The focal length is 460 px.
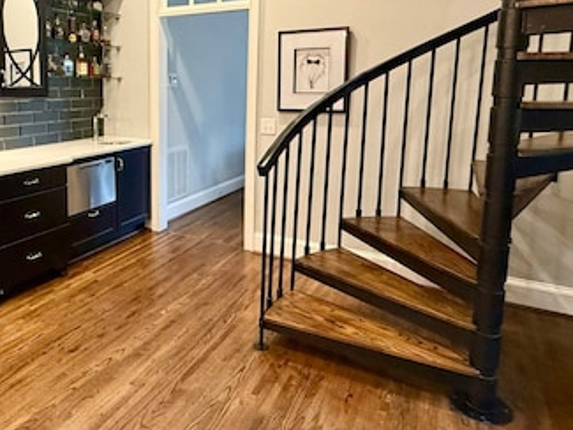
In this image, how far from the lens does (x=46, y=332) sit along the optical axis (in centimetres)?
261

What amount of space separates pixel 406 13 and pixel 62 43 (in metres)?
2.79

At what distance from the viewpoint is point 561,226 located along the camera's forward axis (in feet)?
11.1

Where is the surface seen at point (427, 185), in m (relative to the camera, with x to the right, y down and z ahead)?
(0.94, -0.24, 3.56)

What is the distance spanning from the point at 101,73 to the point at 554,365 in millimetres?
3903

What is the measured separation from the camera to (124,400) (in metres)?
2.18

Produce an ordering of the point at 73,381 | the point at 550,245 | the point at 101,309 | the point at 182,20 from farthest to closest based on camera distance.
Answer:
the point at 182,20
the point at 550,245
the point at 101,309
the point at 73,381

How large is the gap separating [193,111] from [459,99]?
2678 mm

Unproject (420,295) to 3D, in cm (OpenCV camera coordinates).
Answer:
(63, 37, 266)

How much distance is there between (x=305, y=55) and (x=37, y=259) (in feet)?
8.08

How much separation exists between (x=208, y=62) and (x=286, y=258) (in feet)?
8.24

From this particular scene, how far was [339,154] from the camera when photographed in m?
3.68

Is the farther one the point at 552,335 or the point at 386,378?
the point at 552,335

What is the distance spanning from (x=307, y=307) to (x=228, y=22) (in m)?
4.05

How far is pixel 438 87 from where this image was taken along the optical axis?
3340 millimetres

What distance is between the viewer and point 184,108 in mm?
4700

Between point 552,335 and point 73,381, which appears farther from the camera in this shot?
point 552,335

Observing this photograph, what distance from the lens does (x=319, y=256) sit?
2.95 m

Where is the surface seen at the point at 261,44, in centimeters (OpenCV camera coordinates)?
(-20, -138, 362)

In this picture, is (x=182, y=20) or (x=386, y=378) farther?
(x=182, y=20)

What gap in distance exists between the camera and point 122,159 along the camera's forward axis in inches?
149

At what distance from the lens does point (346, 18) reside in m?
3.39

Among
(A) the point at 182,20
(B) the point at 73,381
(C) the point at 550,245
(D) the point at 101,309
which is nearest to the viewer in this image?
(B) the point at 73,381
